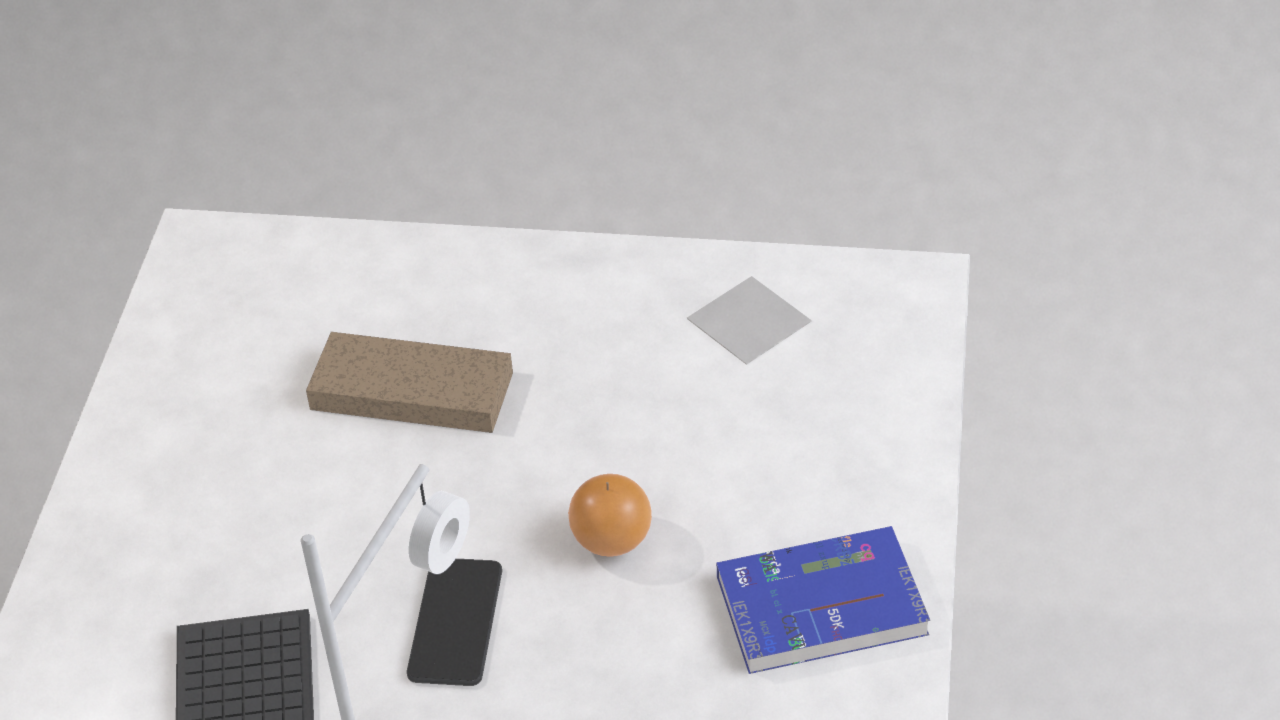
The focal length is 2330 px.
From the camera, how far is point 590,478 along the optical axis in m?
2.339

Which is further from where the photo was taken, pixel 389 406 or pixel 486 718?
pixel 389 406

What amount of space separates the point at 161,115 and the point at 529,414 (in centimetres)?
206.4

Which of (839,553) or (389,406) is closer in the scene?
(839,553)

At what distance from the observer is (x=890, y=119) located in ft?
13.900

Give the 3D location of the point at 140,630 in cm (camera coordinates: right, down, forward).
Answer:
(-49.5, 26.8, 230.9)

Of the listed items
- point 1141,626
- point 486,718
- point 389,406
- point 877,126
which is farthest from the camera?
point 877,126

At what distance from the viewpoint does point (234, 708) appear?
2.216m

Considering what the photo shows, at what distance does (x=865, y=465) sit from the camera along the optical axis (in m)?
2.420

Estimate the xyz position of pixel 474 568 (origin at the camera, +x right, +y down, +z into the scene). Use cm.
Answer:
(-16.6, 20.9, 233.5)

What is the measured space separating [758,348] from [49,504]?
2.531 feet

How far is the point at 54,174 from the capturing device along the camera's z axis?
4.230 meters

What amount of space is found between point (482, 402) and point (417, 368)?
9.0cm

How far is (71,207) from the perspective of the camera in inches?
163.94

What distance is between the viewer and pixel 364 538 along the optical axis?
2.380m

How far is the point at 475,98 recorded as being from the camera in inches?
170.51

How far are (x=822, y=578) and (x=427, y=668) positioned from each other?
0.395 m

